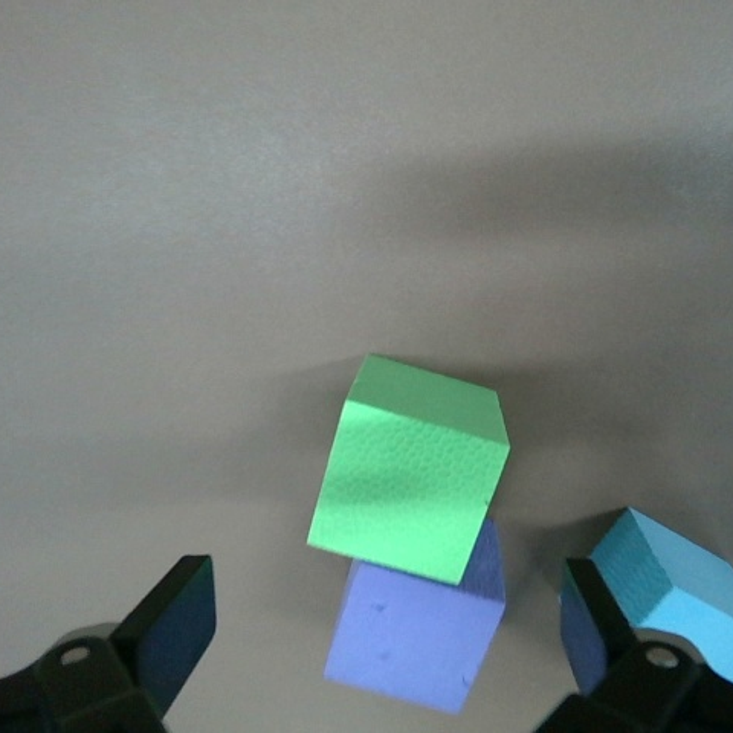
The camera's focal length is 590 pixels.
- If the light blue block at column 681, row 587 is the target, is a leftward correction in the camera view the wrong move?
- yes
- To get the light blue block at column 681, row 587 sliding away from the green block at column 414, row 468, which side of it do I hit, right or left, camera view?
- left
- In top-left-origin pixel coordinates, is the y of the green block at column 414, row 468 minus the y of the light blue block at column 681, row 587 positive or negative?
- negative
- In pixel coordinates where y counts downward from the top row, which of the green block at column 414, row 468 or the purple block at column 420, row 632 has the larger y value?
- the purple block
